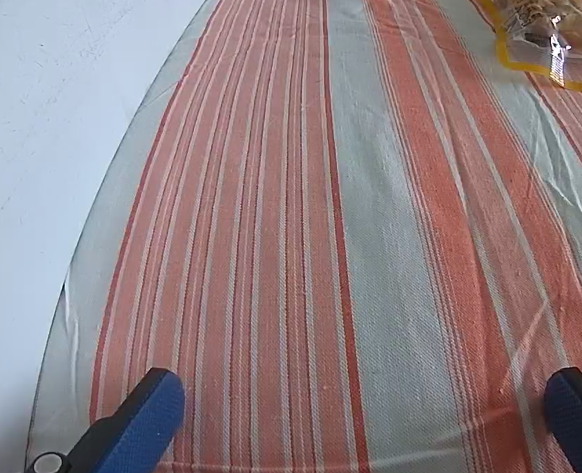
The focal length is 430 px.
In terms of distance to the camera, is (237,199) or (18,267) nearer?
(18,267)

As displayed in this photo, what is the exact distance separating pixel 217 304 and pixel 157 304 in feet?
0.067

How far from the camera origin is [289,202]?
0.143 m

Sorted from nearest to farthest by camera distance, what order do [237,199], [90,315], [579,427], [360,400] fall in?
[579,427], [360,400], [90,315], [237,199]

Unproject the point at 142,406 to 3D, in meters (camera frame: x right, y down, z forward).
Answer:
(-0.035, 0.038, 0.087)

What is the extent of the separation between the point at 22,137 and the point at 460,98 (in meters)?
0.174

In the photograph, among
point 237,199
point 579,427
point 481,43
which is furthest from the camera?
point 481,43

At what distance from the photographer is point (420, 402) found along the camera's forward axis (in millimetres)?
96

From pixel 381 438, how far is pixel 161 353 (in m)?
0.066

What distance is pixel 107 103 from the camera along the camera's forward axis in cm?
16.6

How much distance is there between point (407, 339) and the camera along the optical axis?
0.108 meters

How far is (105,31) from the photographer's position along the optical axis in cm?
15.6

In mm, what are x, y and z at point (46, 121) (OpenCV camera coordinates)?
(-86, -39, 125)

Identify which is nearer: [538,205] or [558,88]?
[538,205]

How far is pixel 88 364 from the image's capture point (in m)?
0.117

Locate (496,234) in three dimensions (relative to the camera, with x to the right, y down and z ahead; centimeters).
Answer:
(6.6, -0.1, 12.4)

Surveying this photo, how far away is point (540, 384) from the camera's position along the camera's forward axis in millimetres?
92

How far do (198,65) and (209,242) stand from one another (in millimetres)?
125

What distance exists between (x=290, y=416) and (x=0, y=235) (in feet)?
0.322

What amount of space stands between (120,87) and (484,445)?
19.7 centimetres

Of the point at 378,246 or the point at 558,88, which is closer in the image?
the point at 378,246

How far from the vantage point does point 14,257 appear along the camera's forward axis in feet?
0.363

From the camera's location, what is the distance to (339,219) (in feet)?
0.446
